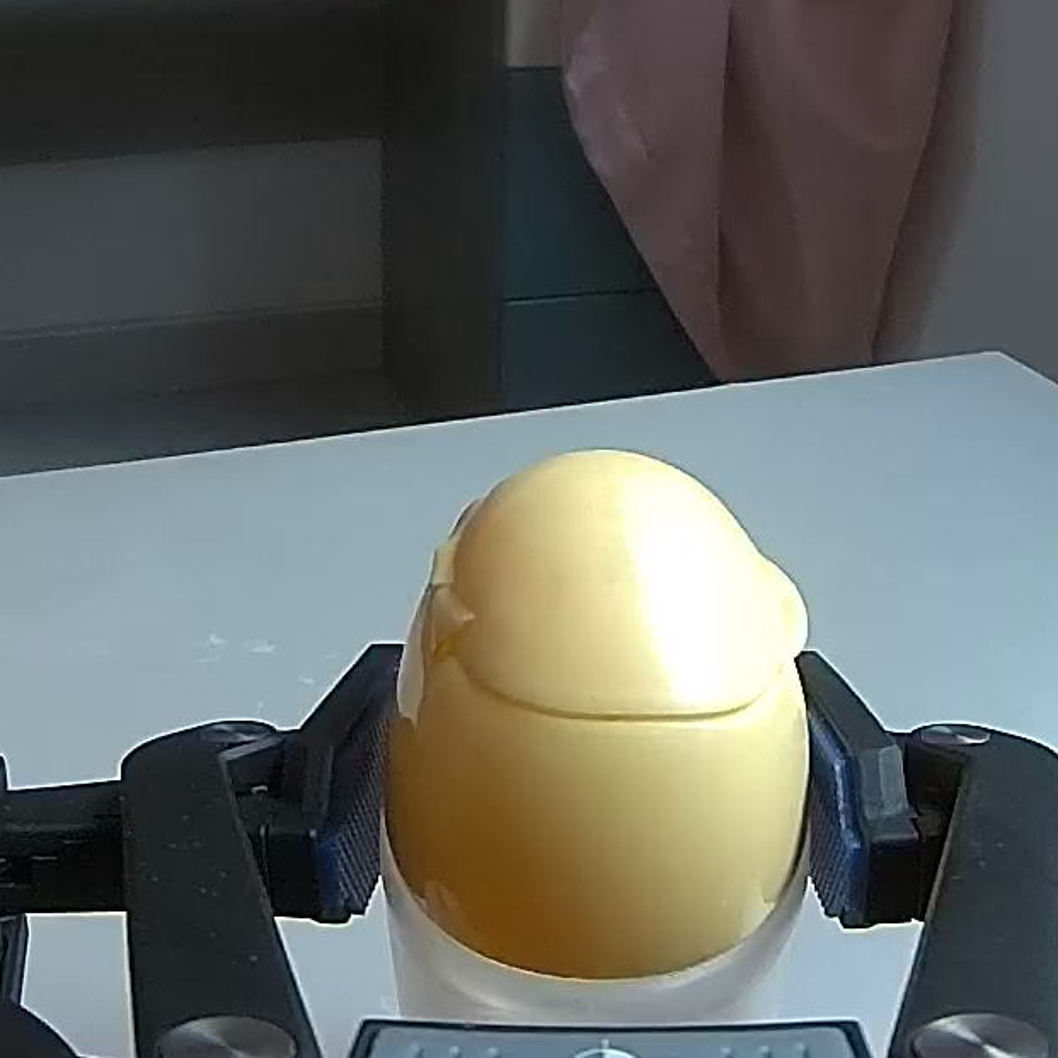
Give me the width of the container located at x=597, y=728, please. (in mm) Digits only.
35
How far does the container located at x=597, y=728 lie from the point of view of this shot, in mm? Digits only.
100
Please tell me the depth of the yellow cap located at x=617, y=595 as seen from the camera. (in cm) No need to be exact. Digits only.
10
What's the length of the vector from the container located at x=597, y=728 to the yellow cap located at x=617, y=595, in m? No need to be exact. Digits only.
0.01
